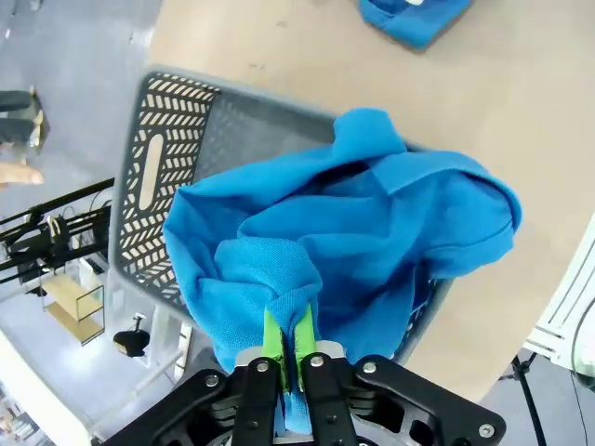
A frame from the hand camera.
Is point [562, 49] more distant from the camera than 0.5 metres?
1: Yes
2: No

2: No

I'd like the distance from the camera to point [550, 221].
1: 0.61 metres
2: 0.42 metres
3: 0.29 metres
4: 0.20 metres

3: 0.29 metres

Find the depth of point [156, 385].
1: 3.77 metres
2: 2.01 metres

2: 2.01 metres

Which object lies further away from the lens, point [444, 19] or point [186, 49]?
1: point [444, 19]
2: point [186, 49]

2: point [186, 49]

